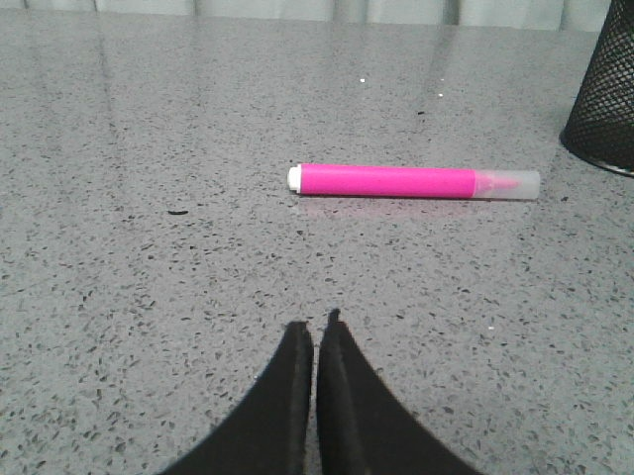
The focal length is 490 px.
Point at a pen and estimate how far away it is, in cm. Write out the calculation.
Position in the image: (415, 182)
Edges: (287, 178), (540, 186)
Size in pixels = sqrt((540 - 287)**2 + (186 - 178)**2) = 253 px
True size ~ 13.4 cm
Depth = focal length * true size / size in pixels = 490 * 13.4 / 253 = 26.0 cm
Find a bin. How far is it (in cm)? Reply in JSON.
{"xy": [604, 89], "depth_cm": 30.0}
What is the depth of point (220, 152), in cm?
29.0
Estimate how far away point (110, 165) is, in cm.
27.2
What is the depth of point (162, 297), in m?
0.190
